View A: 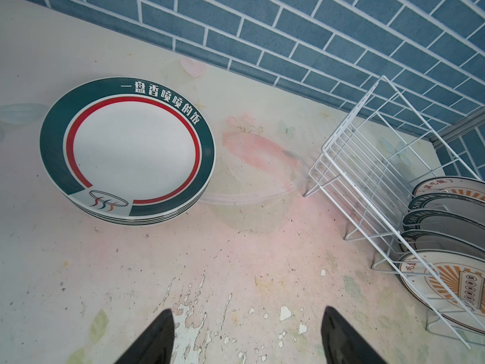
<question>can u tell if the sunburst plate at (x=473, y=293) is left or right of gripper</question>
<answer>The side of the gripper that the sunburst plate at (x=473, y=293) is on is the right.</answer>
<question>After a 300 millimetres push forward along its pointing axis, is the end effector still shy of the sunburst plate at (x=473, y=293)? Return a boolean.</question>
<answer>False</answer>
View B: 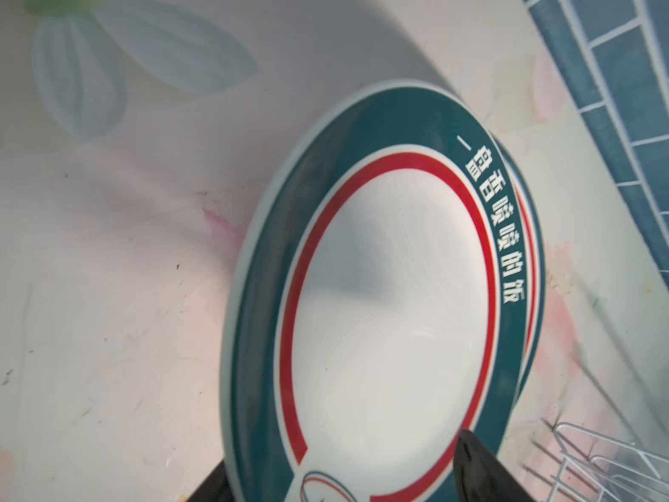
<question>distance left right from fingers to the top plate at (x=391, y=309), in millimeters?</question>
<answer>Compared with the fingertips, the top plate at (x=391, y=309) sits off to the side by 21 millimetres right.</answer>
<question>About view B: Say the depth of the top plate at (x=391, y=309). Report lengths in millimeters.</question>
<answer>The top plate at (x=391, y=309) sits 154 millimetres from the camera.</answer>
